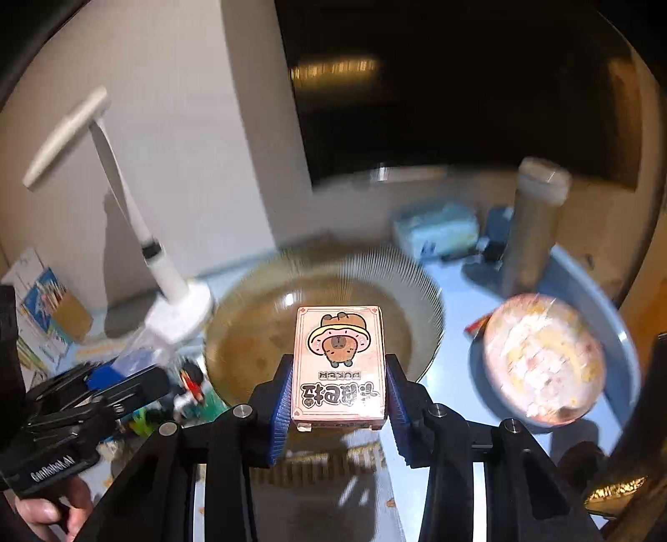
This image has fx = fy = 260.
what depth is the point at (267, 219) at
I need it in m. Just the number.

0.43

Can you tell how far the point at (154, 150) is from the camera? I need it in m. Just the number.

0.30

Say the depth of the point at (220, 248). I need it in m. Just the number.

0.45

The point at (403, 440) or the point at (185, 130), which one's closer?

point at (403, 440)

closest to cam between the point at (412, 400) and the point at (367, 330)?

point at (412, 400)

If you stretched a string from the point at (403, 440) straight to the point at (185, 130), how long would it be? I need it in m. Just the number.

0.46

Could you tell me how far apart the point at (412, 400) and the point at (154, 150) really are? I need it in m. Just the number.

0.49

